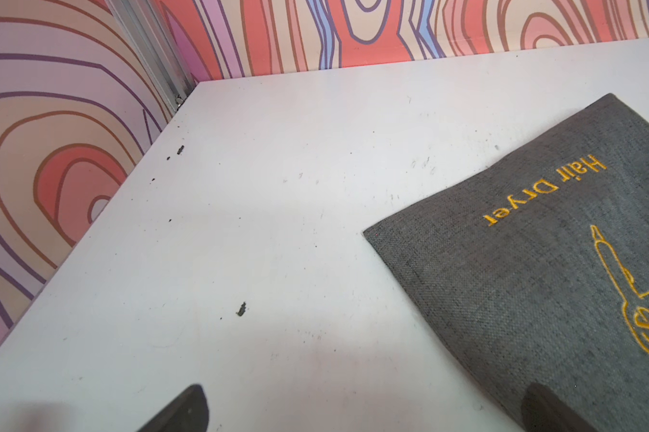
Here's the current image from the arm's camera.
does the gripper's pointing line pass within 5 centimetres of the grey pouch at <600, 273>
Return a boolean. False
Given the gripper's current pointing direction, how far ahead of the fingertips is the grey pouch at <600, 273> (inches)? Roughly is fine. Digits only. 3
